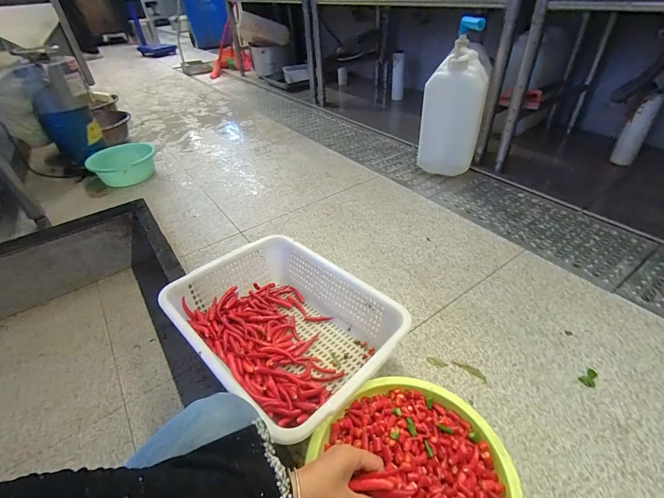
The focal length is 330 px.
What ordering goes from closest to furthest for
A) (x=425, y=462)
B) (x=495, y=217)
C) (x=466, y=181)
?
(x=425, y=462) → (x=495, y=217) → (x=466, y=181)

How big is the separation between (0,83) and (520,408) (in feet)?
6.177

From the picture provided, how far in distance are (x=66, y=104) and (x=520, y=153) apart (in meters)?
1.854

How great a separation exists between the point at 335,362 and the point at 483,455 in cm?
29.7

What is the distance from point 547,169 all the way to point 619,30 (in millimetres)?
493

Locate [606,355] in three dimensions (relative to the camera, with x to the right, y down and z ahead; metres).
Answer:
(0.540, 0.210, 0.651)

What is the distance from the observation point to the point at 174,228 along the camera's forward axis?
1.077 m

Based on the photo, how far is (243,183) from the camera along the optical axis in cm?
127.0

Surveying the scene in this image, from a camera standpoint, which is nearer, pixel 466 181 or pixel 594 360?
pixel 594 360

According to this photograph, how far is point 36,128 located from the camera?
130.8 cm

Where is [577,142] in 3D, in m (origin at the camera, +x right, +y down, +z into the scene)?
(0.986, -0.429, 1.334)

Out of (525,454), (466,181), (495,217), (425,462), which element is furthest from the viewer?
(466,181)

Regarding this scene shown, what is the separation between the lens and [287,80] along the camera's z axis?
2276 mm

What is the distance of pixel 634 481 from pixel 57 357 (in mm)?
1343

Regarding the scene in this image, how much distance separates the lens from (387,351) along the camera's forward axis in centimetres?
55.0

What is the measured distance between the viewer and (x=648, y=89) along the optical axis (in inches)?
40.87

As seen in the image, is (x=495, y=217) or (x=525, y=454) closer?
(x=525, y=454)

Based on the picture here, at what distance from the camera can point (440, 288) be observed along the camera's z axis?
0.815 m

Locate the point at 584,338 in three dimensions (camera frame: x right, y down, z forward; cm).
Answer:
(52.1, 18.4, 68.4)

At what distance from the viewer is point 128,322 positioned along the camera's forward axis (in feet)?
3.547

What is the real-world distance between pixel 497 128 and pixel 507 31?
304mm

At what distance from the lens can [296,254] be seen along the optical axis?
0.803m

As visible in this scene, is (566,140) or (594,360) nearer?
(594,360)
